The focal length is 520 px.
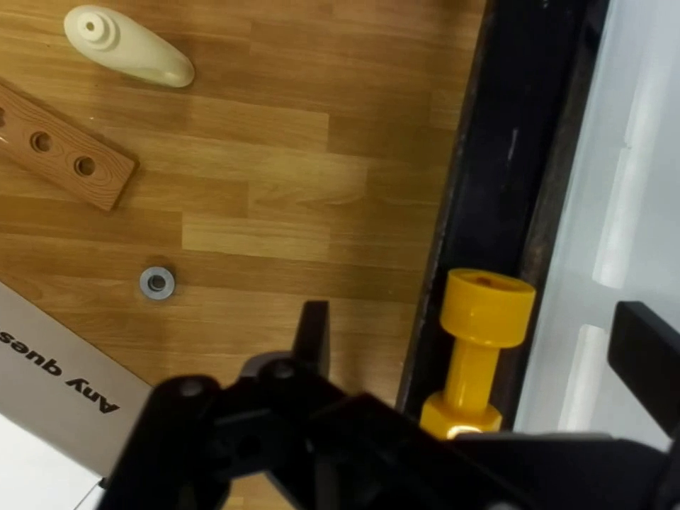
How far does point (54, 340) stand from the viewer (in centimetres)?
38.3

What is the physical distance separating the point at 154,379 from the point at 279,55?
0.870ft

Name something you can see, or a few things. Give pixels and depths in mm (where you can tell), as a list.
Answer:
- cream bottle [127, 46]: 295 mm
- grey ring [156, 284]

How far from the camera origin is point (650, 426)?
18.4 centimetres

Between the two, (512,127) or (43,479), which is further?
(43,479)

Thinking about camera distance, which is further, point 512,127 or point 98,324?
point 98,324

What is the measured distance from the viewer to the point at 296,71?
0.379 metres

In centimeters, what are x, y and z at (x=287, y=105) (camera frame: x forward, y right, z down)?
(38.4, -3.7, -10.9)

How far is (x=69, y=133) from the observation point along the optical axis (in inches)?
14.63

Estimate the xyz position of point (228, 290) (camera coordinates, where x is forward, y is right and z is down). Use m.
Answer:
(0.409, -0.086, 0.028)

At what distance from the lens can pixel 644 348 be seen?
13.6 cm

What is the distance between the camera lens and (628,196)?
0.609 ft

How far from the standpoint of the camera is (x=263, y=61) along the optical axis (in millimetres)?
377

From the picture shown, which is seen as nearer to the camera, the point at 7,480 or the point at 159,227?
the point at 7,480

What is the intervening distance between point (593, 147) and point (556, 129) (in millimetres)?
15

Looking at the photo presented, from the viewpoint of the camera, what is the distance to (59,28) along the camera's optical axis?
0.367 m

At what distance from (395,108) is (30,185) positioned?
0.880ft

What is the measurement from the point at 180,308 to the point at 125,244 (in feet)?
0.204
